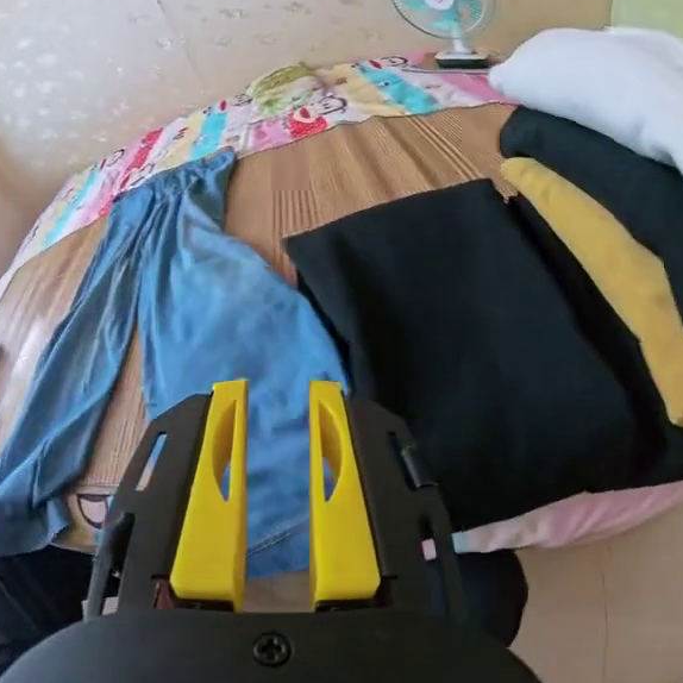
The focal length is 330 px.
What is the distance between the camera and the spot at (x=22, y=486) (metres)? No need to be exact.
Answer: That's 0.31 metres.
What is the distance between the camera and the jeans near (x=176, y=309) (metres)? No need to be exact.
Answer: That's 0.46 metres.
What is the distance between the camera and the spot at (x=47, y=596) (metres)? No need to be exact.
Answer: That's 0.28 metres.
